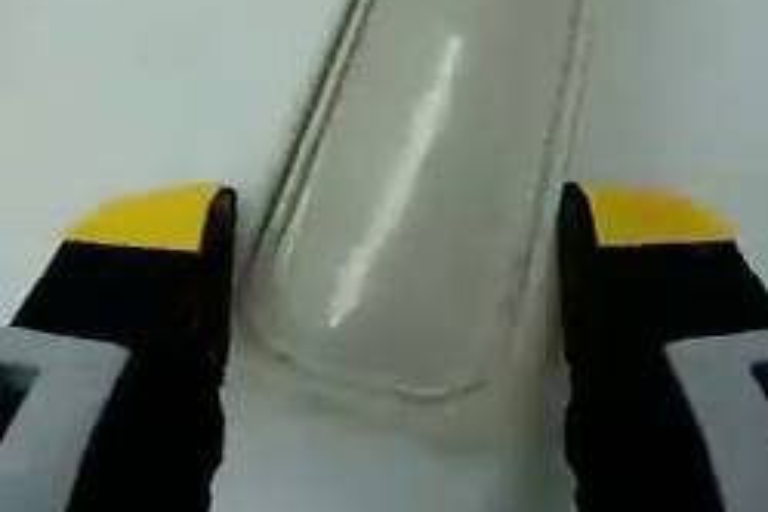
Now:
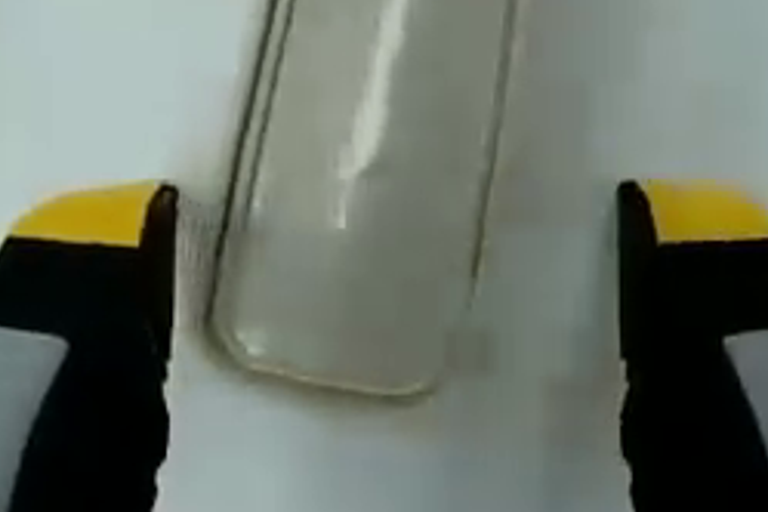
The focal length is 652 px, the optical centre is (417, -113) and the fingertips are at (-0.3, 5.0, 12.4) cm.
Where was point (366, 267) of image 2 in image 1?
[403, 283]
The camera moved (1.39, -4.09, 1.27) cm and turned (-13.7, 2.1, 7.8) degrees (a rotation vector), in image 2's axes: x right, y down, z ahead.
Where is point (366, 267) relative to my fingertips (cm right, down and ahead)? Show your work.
Same point in image 1: (403, 283)
Lens distortion: too large to triangulate
Estimated depth: about 11.4 cm
Right of the camera: about -1.0 cm
Down from the camera: about 7.6 cm
Offset = (right, down, depth) - fingertips = (-1.0, 7.6, 11.4) - (-0.3, 5.0, 12.4) = (-0.7, 2.6, -1.0) cm
Between the fingers? no
